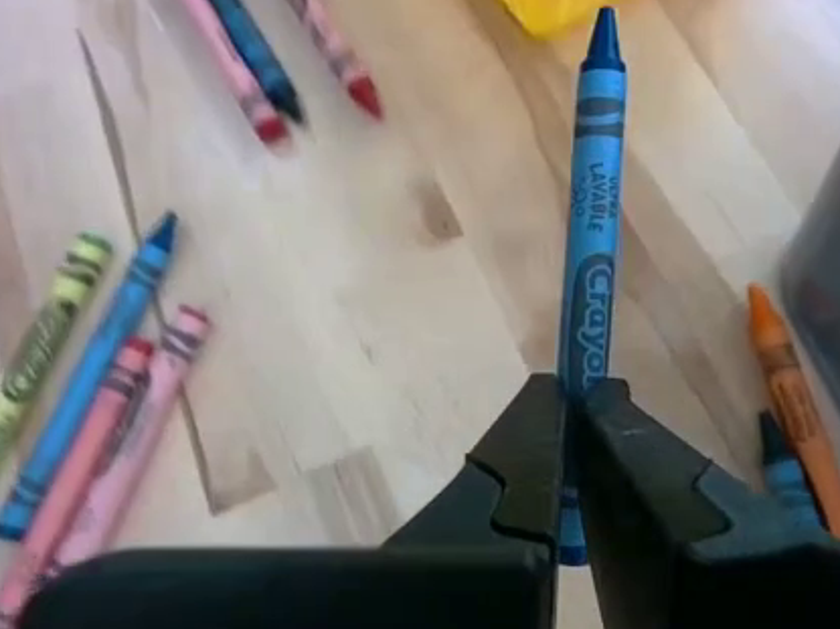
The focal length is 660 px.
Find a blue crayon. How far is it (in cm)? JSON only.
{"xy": [146, 270], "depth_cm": 18.1}
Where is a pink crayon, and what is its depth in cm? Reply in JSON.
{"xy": [88, 452], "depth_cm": 16.3}
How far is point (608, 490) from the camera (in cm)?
8.3
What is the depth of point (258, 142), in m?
0.199
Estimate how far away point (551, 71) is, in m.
0.204
